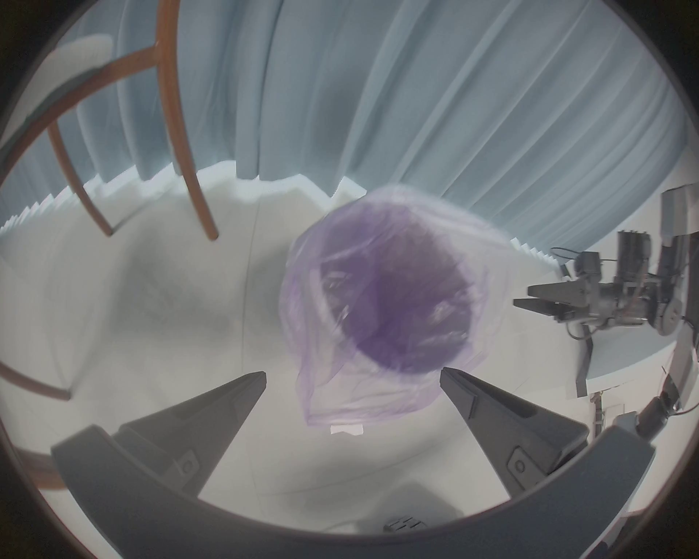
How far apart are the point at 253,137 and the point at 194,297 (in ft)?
1.256

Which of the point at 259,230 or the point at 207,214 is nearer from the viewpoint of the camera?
the point at 207,214

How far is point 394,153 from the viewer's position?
460 mm

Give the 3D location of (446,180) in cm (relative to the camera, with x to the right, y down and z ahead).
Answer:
(32.5, -33.5, 54.6)

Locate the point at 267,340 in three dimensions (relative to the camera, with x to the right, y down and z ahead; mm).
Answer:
(-161, 119, 340)

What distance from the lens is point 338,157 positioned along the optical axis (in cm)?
42.3

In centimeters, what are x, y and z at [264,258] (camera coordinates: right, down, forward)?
(-19.7, -5.1, 41.1)

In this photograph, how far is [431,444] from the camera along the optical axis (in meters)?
0.336

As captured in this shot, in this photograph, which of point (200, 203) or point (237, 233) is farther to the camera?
point (237, 233)

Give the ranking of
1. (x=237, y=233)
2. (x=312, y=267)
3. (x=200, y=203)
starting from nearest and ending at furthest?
(x=312, y=267), (x=200, y=203), (x=237, y=233)

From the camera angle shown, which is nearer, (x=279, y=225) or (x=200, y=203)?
(x=200, y=203)

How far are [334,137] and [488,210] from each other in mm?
736

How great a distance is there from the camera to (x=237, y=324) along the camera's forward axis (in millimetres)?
332

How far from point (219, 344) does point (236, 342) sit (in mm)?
33

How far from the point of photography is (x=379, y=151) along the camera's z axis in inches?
18.89

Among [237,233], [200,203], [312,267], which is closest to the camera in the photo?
[312,267]

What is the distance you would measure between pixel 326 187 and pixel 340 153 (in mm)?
117

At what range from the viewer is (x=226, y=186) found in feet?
1.485

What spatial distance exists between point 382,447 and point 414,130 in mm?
747

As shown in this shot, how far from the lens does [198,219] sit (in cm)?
38.4

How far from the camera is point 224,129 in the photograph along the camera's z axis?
35.3 centimetres

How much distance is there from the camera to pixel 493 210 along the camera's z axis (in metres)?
0.691

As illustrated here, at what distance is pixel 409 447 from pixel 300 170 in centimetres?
79.0
